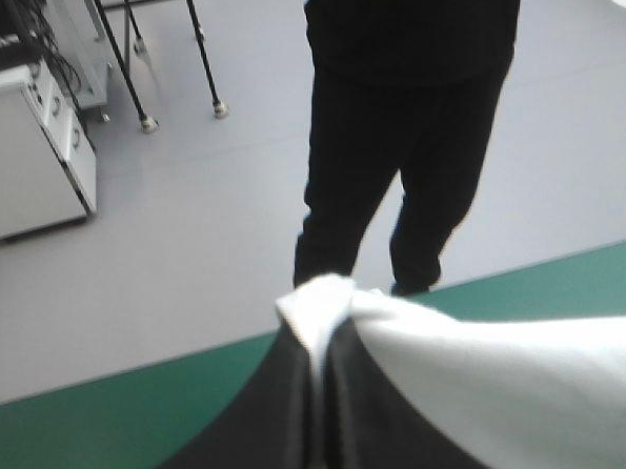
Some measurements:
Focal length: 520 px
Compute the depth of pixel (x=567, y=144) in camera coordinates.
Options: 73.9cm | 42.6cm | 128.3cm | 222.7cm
222.7cm

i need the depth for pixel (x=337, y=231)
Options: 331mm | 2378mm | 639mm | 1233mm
1233mm

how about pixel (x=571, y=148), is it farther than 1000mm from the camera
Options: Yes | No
Yes

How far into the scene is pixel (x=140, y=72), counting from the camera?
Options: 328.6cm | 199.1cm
328.6cm

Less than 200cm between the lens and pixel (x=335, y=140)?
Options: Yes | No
Yes

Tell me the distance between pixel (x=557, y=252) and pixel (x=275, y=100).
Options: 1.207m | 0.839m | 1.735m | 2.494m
1.735m

